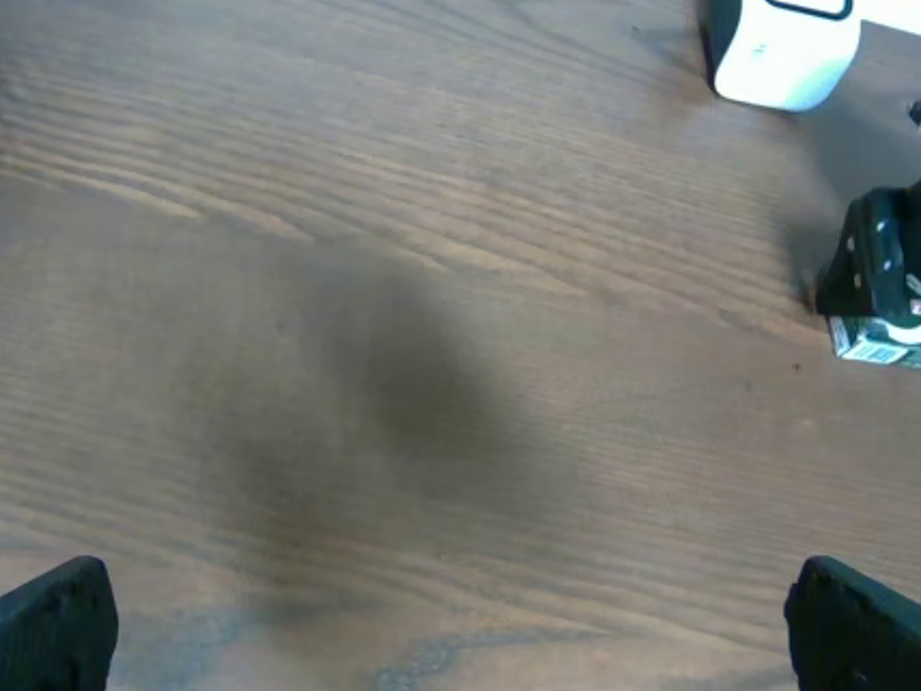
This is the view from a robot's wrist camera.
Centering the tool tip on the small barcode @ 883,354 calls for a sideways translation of ten inches to the right.
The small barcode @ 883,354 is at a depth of sixteen inches.
